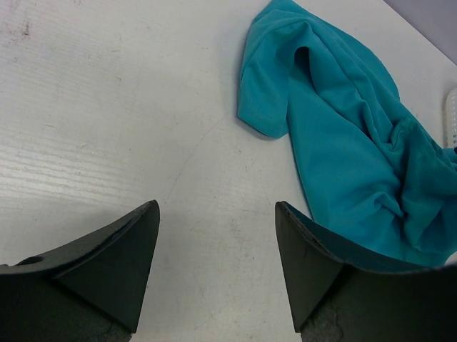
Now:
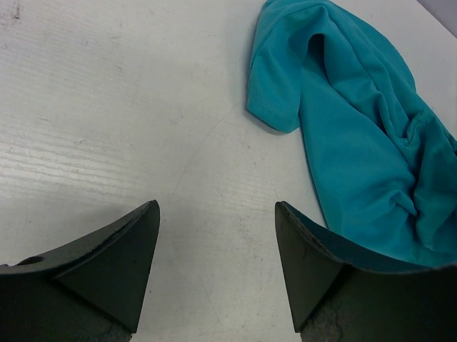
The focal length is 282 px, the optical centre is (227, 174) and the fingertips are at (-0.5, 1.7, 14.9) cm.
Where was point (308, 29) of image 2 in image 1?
[294, 42]
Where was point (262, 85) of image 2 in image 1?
[252, 94]
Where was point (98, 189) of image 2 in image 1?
[98, 190]
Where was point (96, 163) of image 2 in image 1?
[97, 166]
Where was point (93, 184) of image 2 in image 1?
[94, 186]
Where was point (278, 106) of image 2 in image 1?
[267, 113]
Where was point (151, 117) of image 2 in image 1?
[148, 123]
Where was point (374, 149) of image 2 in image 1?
[360, 153]
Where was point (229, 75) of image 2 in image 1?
[221, 84]
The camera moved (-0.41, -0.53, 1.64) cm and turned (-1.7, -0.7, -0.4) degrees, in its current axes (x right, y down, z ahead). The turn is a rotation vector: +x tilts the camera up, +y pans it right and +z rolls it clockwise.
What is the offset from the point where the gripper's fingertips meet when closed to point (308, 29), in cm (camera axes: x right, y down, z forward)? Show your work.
Match in image 1: (294, 42)
Lens distortion: small
Corrected for the turn = (294, 42) rotated by (1.7, 0.7, 0.4) degrees = (300, 32)
Parallax in x = 300 - 308 = -8 px, too small to triangulate
Depth by eye ~ 25.1 cm
Right of the camera ~ 7.4 cm
Down from the camera ~ -13.1 cm
Offset = (right, down, depth) - fingertips = (7.4, -13.1, 25.1) - (-0.5, 1.7, 14.9) = (7.9, -14.8, 10.2) cm
Is that point where the fingertips would close? no
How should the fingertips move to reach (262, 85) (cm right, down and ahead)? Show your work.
Match in image 1: (252, 94)
Lens distortion: small
Corrected for the turn = (252, 94) rotated by (1.7, 0.7, 0.4) degrees = (256, 85)
Parallax in x = 256 - 262 = -6 px, too small to triangulate
Depth by eye ~ 25.0 cm
Right of the camera = (x - centre x) * depth / focal length = (262 - 227) * 25.0 / 282 = 3.1 cm
Down from the camera = (y - centre y) * depth / focal length = (85 - 174) * 25.0 / 282 = -7.9 cm
Offset = (right, down, depth) - fingertips = (3.1, -7.9, 25.0) - (-0.5, 1.7, 14.9) = (3.6, -9.6, 10.1) cm
Is that point where the fingertips would close? no
